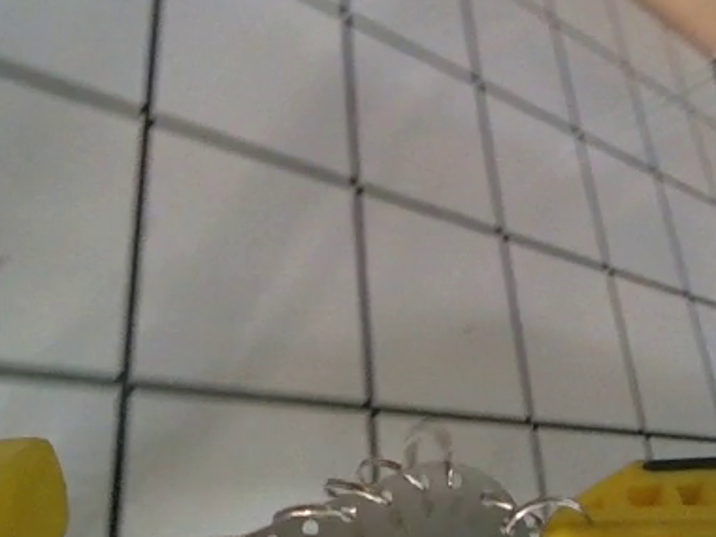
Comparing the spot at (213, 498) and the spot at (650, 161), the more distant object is the spot at (650, 161).
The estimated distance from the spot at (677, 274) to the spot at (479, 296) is 8.7 in.
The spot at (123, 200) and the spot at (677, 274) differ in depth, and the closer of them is the spot at (123, 200).
